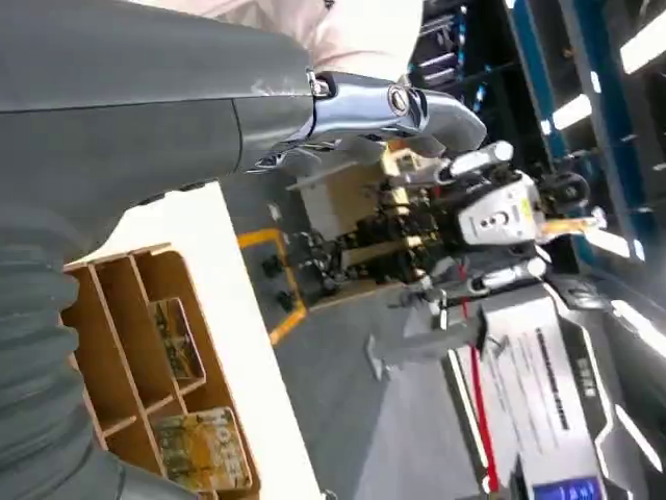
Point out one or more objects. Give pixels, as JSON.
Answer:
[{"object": "organizer", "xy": [154, 376]}]

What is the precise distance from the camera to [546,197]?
7.380ft

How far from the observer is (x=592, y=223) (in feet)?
7.299

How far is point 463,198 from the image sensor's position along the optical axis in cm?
222.9

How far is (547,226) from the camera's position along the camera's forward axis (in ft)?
7.402
